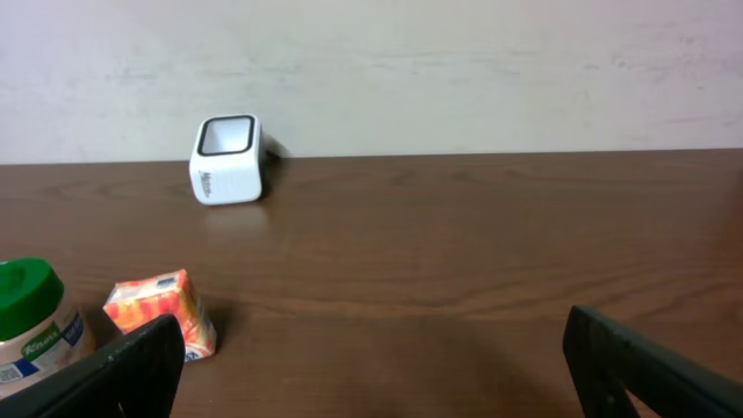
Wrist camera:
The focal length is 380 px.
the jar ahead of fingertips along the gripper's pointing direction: 13 centimeters
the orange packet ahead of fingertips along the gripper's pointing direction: 13 centimeters
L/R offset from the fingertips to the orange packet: left 15 centimeters
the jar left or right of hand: left
